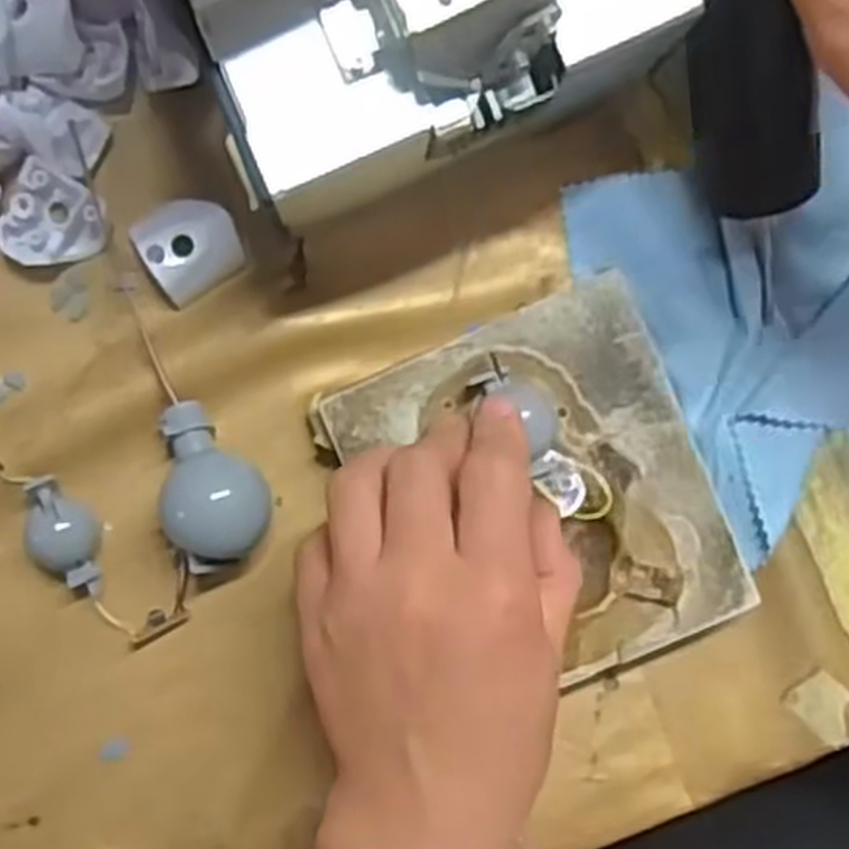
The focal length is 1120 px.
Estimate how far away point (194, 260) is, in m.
0.365
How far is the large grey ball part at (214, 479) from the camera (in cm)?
37.1
